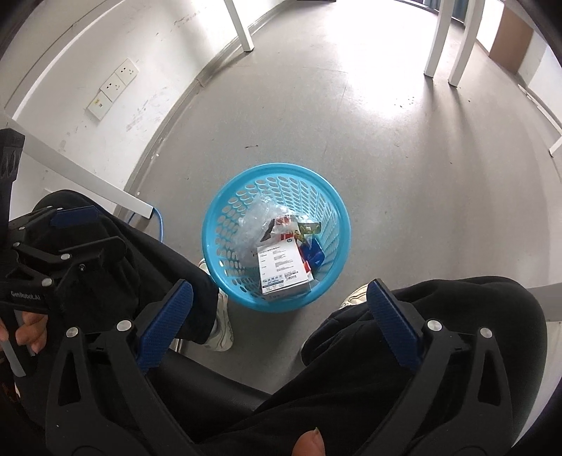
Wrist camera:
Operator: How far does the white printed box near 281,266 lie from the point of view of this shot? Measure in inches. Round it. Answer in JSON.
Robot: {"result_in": 14}
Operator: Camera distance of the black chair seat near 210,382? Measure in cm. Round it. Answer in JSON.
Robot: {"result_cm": 18}
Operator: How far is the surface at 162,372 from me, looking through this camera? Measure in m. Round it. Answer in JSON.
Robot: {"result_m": 0.16}
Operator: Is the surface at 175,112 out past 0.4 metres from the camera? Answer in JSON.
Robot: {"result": true}
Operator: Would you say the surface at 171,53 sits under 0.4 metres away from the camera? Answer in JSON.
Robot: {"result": false}
